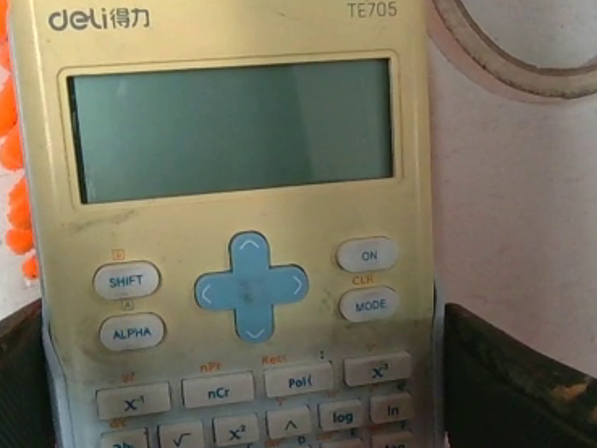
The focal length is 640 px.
farther from camera (the pale beige plastic calculator at 233,133 vs the surface at 544,55): the surface at 544,55
direct distance the pale beige plastic calculator at 233,133–the surface at 351,10: 1.1 inches
farther target (the surface at 546,34, the surface at 15,306): the surface at 546,34
depth to the surface at 157,117: 4.2 inches
measured distance the surface at 246,52 to the surface at 15,306: 3.7 inches
